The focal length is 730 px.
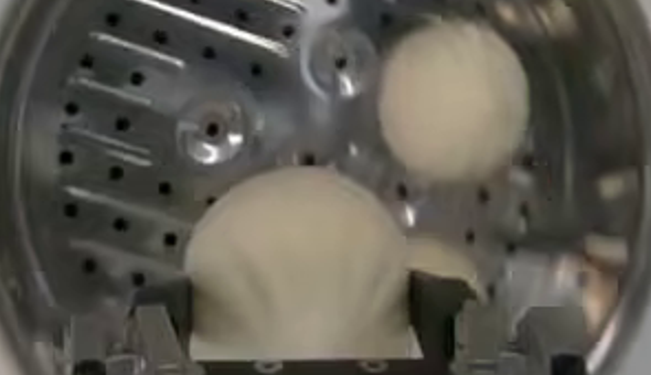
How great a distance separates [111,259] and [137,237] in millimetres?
16

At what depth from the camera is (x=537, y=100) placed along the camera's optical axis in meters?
0.394

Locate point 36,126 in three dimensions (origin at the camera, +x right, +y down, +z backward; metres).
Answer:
(-0.136, -0.028, -0.331)

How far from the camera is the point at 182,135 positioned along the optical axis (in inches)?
13.77

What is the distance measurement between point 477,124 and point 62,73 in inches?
7.64

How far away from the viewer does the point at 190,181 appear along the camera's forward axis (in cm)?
35.3

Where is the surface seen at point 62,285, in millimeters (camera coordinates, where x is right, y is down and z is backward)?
(-126, 47, -344)

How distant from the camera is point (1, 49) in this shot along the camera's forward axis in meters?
0.257

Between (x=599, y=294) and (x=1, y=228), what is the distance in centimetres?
26.6

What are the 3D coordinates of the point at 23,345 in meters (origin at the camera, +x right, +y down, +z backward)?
(-0.117, 0.061, -0.278)

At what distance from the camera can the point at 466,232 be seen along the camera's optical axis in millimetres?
391

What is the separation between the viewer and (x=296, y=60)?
1.182 ft

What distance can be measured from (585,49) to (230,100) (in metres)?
0.176

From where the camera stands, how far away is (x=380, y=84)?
1.211 feet

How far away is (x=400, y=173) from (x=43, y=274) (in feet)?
0.602

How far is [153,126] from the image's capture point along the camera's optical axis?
1.135 ft

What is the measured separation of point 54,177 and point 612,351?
266mm

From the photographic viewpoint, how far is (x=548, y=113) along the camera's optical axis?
1.294 ft
